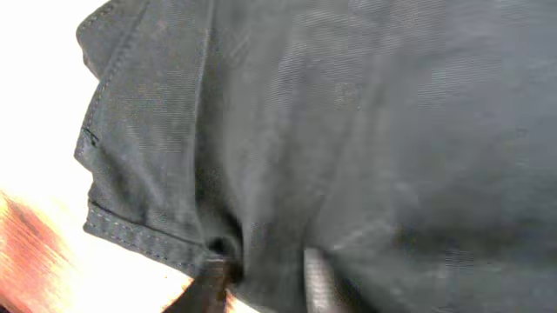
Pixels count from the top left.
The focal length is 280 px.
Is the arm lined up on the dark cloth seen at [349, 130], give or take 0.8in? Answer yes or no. No
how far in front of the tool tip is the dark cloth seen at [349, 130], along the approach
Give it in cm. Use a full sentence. The axial distance from the jaws to the dark cloth seen at [349, 130] is 2.8cm.
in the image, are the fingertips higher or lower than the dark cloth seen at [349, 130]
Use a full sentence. The fingertips are lower in the image.
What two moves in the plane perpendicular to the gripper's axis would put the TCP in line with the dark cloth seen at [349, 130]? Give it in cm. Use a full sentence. The alignment correction needed for the dark cloth seen at [349, 130] in the gripper's own frame is 2.7cm right and 3.6cm up.
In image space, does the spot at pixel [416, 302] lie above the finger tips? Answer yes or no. No.
